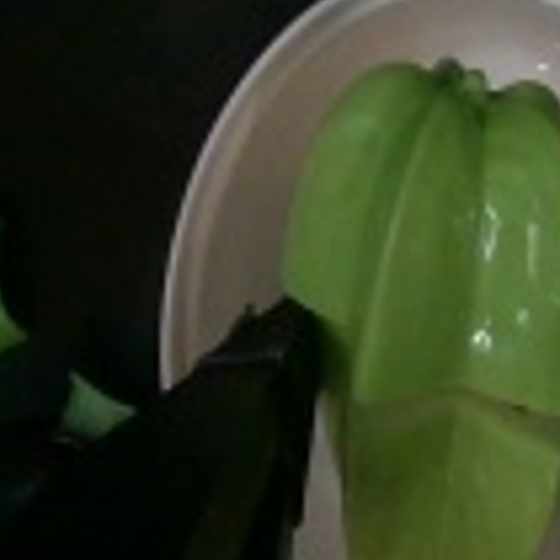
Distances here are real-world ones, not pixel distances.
Q: How far does the spot at 141,306 sit from the spot at 125,136?
A: approximately 3.1cm
Q: From the camera, how far is the spot at 146,370?
A: approximately 21.6cm
Q: What's the depth to the spot at 98,130?
A: approximately 20.9cm
Q: what depth is the spot at 29,397 at
A: approximately 22.3cm
Q: What's the range from the camera to the spot at 141,306?
A: approximately 21.3cm
Q: How far off is the spot at 29,397 from the spot at 226,40?
A: approximately 8.4cm
